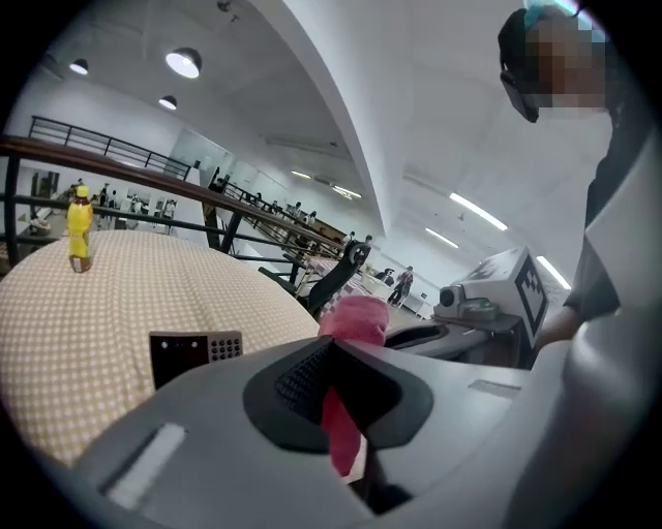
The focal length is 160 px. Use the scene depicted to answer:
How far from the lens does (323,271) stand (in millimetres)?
1646

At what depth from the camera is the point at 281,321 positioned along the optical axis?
0.531 meters

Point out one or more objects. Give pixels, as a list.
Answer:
- cloth [340, 429]

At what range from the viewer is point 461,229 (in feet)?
15.119

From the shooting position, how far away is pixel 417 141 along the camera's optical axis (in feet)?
8.278

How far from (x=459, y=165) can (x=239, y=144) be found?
7.370 m

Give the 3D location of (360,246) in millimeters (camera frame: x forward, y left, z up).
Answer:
(1079, -206, 111)

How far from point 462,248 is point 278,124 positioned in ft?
26.654

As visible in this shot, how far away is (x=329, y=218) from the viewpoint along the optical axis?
6.383 meters

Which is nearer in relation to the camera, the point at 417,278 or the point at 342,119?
the point at 342,119

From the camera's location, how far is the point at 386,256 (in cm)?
616.1

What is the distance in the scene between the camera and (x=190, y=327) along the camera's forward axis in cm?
29.4

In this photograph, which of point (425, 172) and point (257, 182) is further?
point (257, 182)

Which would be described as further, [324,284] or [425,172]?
[425,172]

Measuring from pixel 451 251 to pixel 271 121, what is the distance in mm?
8103

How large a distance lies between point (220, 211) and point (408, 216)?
7669 millimetres

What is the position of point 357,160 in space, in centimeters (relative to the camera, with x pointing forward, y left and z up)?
(202.8, -38.3, 148.5)

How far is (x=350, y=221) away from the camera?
623.8 cm
